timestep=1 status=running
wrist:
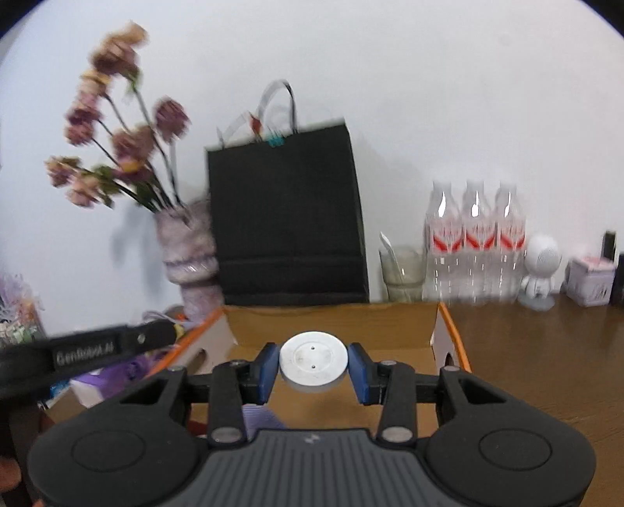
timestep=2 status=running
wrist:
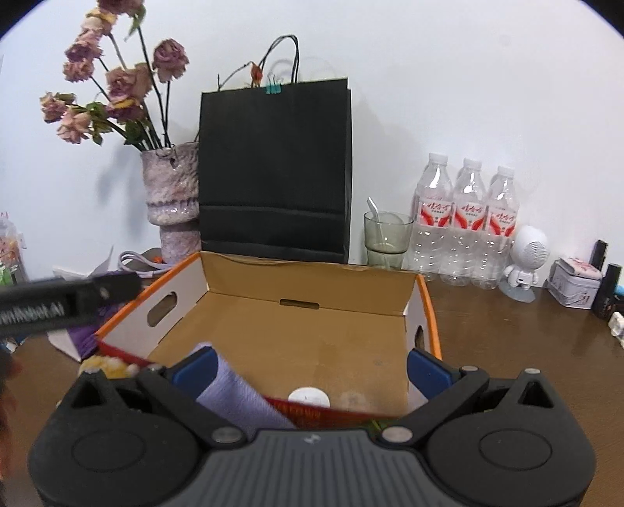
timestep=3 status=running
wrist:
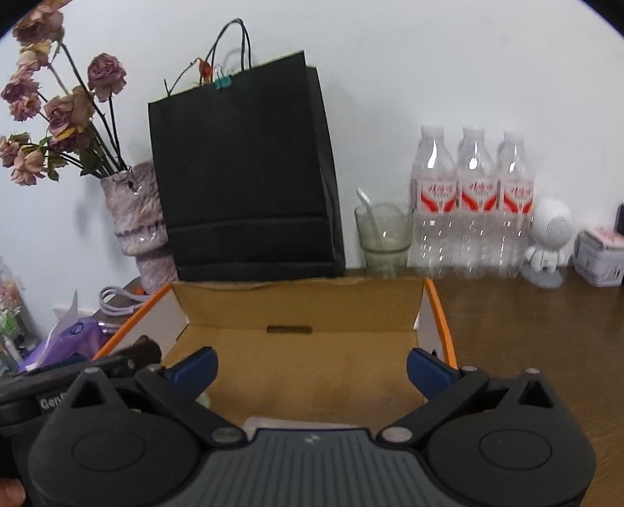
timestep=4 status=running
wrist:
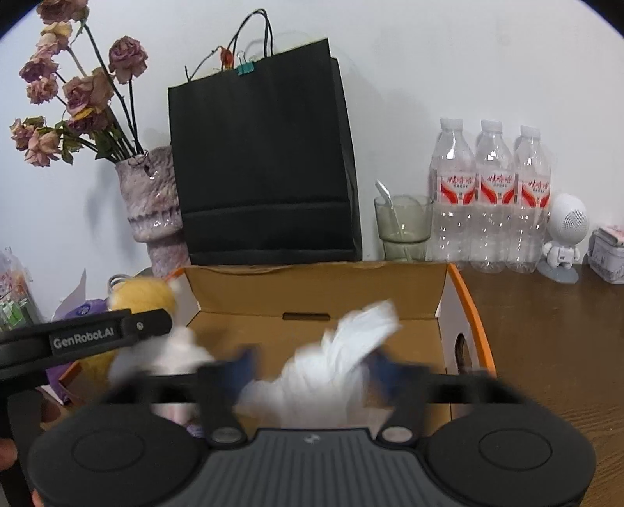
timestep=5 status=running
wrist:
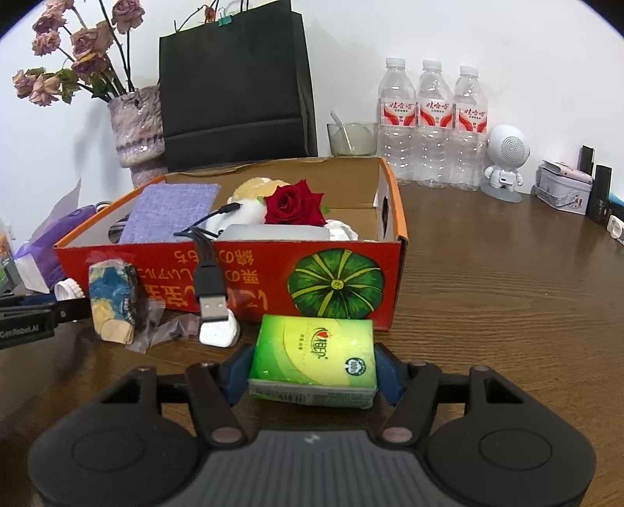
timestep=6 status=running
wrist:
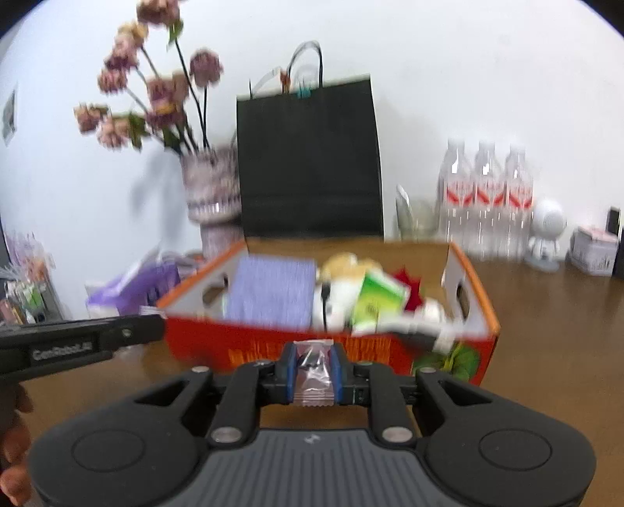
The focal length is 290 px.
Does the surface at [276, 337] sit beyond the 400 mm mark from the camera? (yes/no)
No.
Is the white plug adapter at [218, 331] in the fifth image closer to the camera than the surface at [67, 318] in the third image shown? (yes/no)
Yes.
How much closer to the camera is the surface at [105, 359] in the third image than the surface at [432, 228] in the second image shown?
338 mm.
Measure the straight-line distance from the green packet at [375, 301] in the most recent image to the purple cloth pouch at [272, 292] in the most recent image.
118 mm.
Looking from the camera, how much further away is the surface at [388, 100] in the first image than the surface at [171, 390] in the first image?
360 mm.
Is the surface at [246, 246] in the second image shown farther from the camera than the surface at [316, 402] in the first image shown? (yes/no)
Yes.
